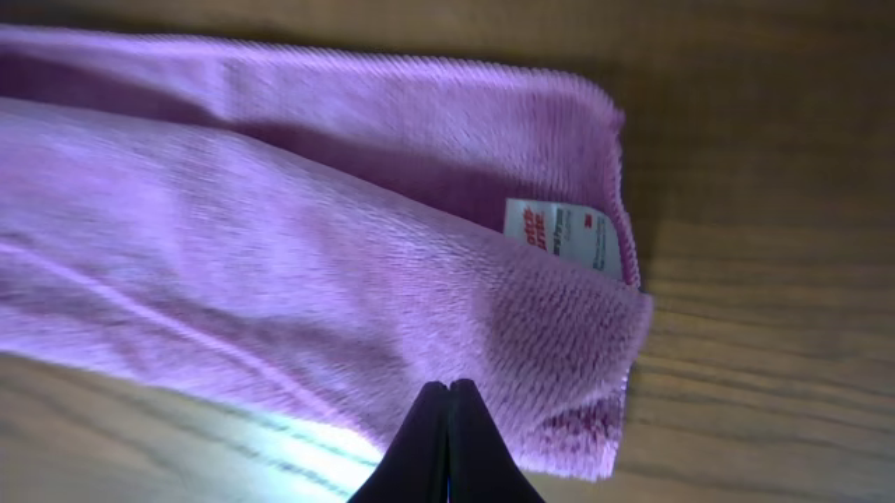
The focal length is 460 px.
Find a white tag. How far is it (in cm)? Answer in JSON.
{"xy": [561, 228], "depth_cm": 13.6}
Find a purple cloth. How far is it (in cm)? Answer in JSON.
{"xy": [259, 257], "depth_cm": 14.8}
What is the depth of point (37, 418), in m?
0.189
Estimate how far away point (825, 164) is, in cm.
13.2
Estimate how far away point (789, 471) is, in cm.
14.5
